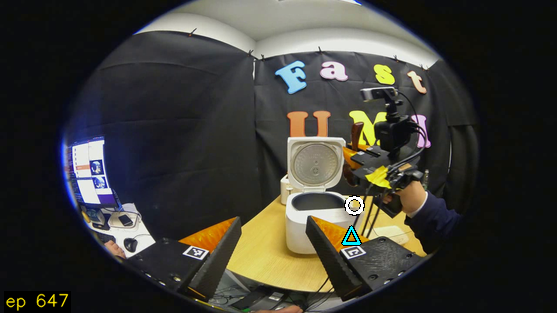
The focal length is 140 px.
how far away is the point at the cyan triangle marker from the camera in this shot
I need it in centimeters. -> About 8.9 centimetres
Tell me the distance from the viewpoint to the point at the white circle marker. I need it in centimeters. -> About 62.0 centimetres
